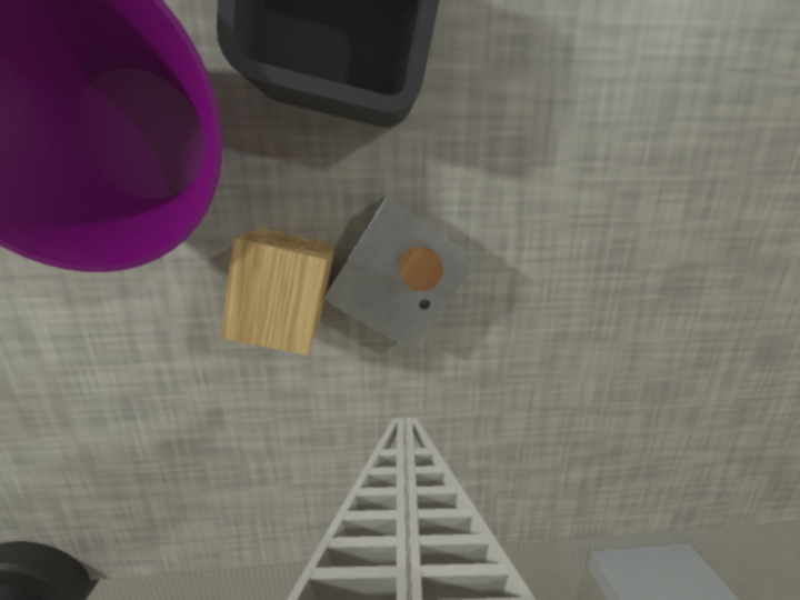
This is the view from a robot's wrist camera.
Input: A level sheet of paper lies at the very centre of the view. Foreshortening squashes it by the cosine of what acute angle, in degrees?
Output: around 19 degrees
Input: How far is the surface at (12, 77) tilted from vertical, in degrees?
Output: around 27 degrees
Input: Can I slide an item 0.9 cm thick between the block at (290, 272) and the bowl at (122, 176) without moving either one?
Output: yep
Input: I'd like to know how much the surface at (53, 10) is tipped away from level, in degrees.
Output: around 63 degrees
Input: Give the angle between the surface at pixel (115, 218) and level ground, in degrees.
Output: around 63 degrees
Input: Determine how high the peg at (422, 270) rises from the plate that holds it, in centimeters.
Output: around 1.1 cm
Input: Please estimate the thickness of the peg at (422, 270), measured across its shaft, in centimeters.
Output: around 2.4 cm
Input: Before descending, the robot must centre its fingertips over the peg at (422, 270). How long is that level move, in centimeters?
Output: around 3.5 cm
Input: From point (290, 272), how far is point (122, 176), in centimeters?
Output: around 11.8 cm
